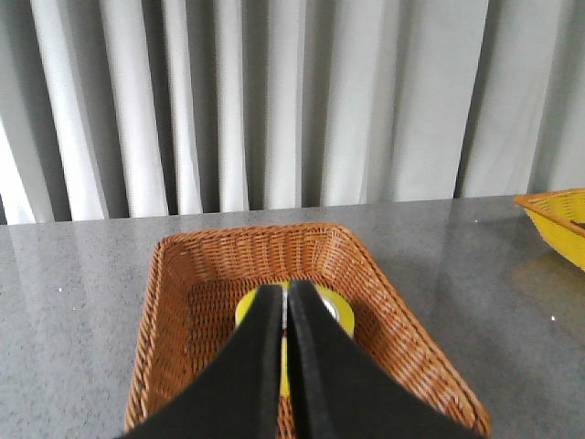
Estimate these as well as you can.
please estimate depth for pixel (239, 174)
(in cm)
Roughly 75.0 cm
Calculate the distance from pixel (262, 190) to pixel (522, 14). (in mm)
Roughly 507 mm
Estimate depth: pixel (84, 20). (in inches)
Roughly 25.0 in
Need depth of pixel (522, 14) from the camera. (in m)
Roughly 0.720 m
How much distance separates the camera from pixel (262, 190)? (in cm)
Roughly 78.6 cm
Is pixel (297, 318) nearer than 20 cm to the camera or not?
Yes
